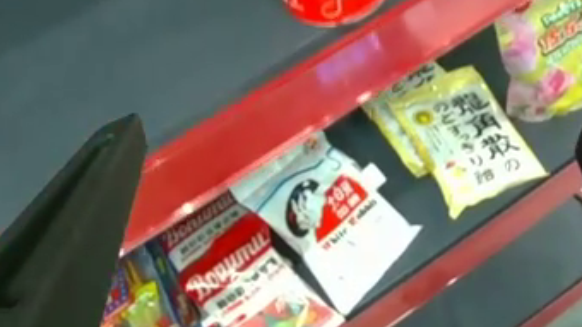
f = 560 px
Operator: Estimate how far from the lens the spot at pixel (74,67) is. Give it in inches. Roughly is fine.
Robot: Approximately 14 in.
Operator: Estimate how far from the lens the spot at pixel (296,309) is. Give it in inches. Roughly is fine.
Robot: Approximately 25 in.
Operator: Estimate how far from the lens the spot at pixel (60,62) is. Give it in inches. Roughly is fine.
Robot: Approximately 14 in.
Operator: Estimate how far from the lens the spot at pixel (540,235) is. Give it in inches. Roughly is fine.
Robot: Approximately 40 in.
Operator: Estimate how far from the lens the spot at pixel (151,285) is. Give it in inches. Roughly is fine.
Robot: Approximately 27 in.
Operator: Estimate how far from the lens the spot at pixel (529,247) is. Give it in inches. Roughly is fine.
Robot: Approximately 40 in.
